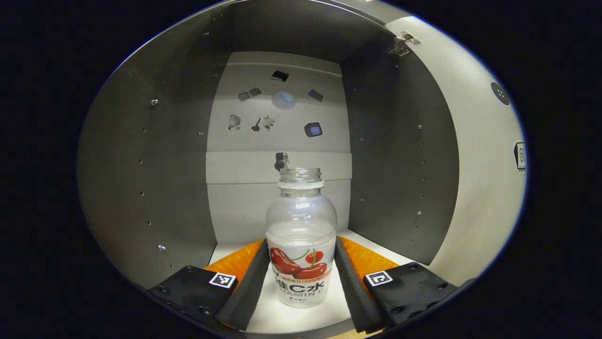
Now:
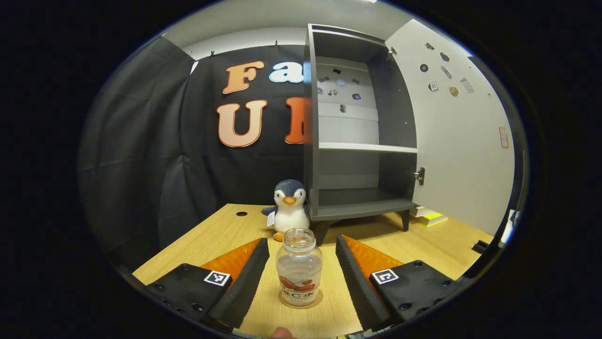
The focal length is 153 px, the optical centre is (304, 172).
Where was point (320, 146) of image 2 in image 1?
moved
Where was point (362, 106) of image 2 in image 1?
[323, 148]
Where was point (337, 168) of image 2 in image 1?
hidden
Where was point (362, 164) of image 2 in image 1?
hidden
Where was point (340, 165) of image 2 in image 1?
hidden
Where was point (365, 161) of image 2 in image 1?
hidden
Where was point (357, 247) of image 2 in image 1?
on the gripper
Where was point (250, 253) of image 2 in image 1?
on the gripper
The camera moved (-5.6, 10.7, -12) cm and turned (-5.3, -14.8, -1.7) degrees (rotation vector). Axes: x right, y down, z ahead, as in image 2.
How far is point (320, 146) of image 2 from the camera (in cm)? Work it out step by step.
Match in image 1: it moved, so can't triangulate
Estimated depth ≈ 14.8 cm
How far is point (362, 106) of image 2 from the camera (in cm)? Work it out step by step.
Match in image 1: (323, 148)
Lens distortion: too large to triangulate
Estimated depth ≈ 25.6 cm
